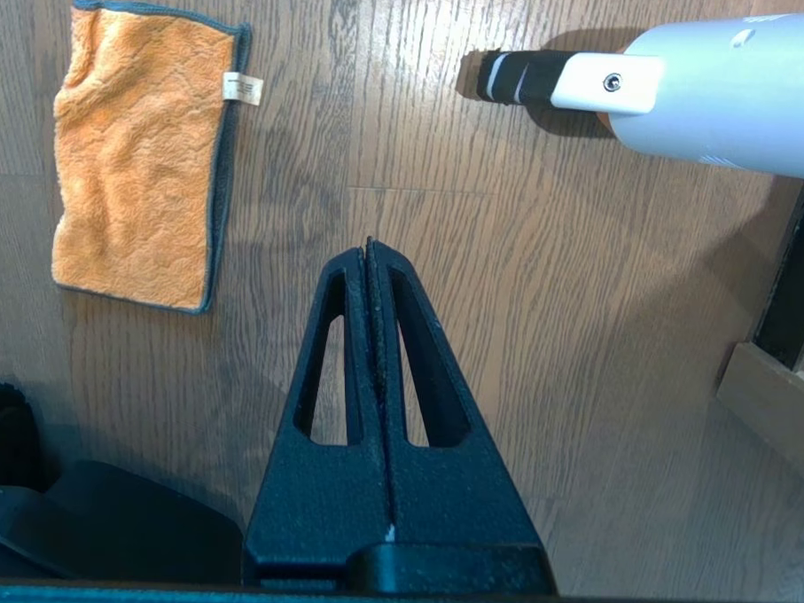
[request] Suppose the lens faces south horizontally: is the small white tag @ column 240, row 86 more to the east or west of the image centre?
[reply] east
[request] Would shoving the small white tag @ column 240, row 86 rightward bring it closer to the middle of the picture?
[reply] yes
[request] Say someone nudges the orange-tan microfibre cloth @ column 142, row 113 straight away from the middle of the picture. Would it slide right or left?
[reply] left
